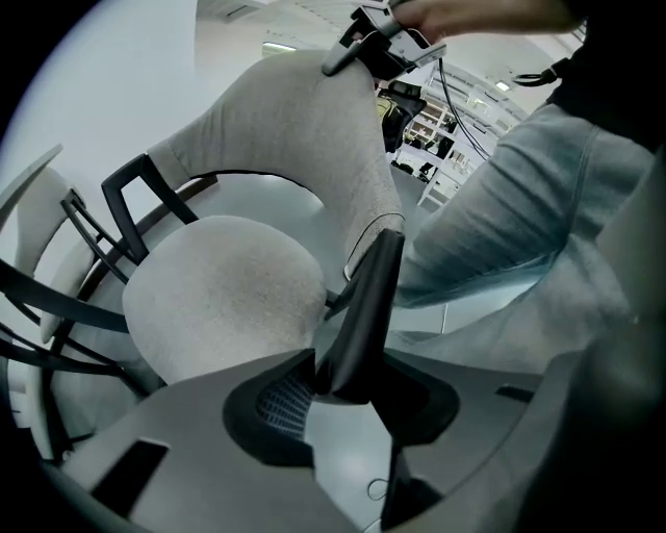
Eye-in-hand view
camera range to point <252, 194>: 106.2cm
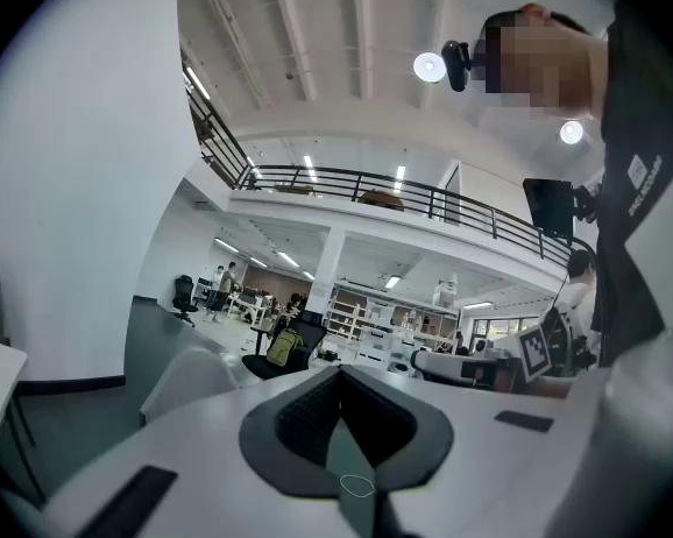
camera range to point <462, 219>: 275.0cm
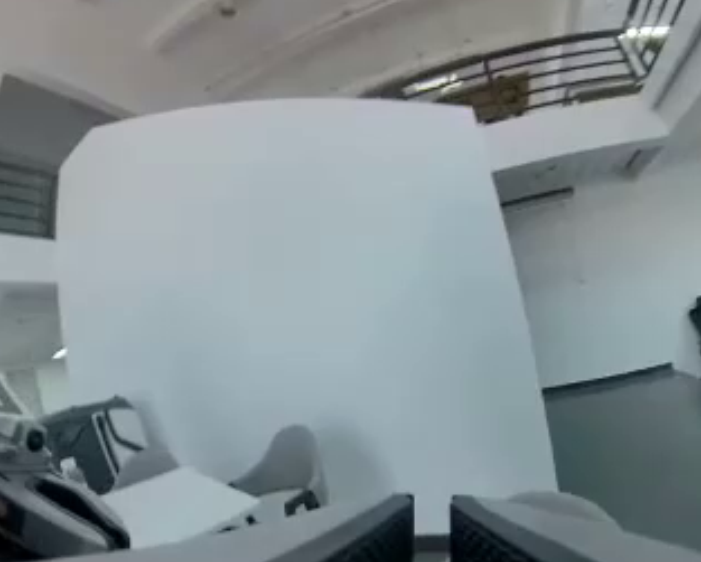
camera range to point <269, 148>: 190.0cm
